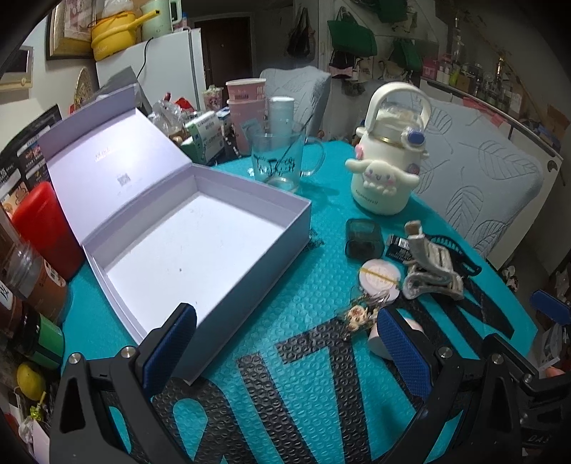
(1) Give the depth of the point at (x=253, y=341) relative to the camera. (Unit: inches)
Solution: 7.5 in
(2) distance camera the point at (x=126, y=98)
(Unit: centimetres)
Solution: 28.1 cm
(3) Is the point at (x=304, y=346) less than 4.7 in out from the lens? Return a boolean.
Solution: false
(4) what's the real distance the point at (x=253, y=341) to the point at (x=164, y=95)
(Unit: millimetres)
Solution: 1061 mm
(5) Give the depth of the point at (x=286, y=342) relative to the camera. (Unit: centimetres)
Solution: 19.0 cm
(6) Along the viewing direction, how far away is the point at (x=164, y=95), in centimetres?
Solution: 72.1 cm
